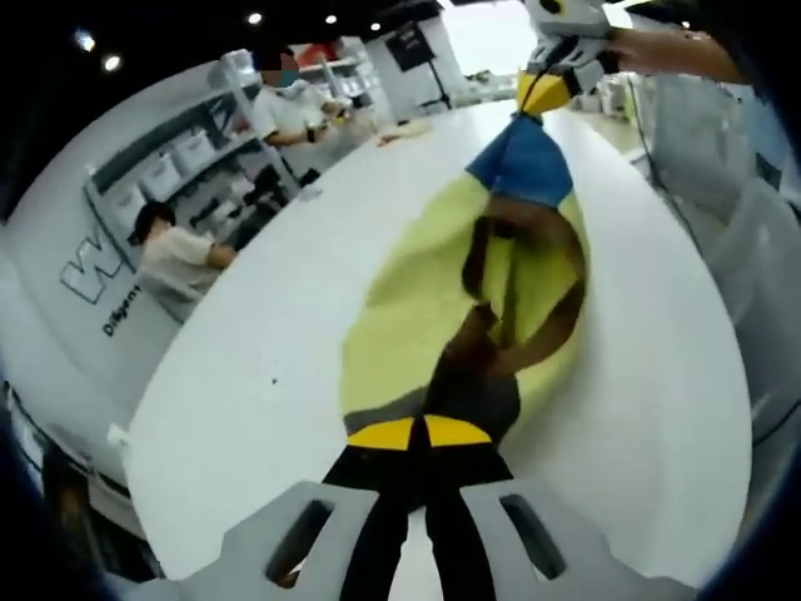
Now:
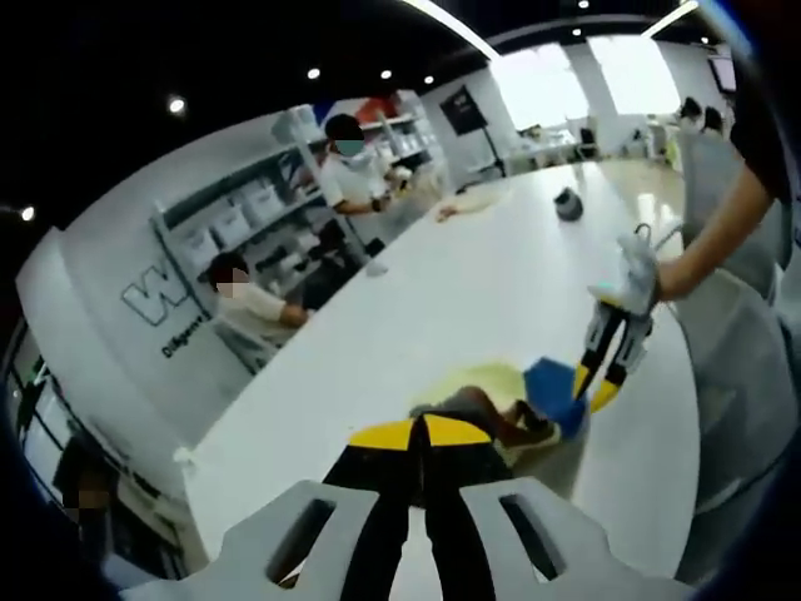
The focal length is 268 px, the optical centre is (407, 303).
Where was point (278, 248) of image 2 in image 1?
[211, 200]
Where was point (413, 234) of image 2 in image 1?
[350, 161]
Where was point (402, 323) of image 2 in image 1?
[336, 234]
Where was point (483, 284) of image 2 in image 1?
[432, 186]
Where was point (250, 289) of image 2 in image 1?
[176, 235]
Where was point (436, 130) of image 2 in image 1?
[379, 73]
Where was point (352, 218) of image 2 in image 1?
[286, 152]
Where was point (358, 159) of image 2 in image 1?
[293, 87]
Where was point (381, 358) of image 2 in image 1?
[311, 274]
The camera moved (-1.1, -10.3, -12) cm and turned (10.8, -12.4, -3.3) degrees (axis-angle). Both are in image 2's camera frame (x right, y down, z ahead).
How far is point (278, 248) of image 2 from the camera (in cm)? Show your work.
Match in image 1: (211, 200)
Lens distortion: too large to triangulate
Depth by eye ~ 263.9 cm
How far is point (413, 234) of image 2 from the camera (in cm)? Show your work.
Match in image 1: (350, 161)
Lens distortion: too large to triangulate
Depth by eye ~ 146.6 cm
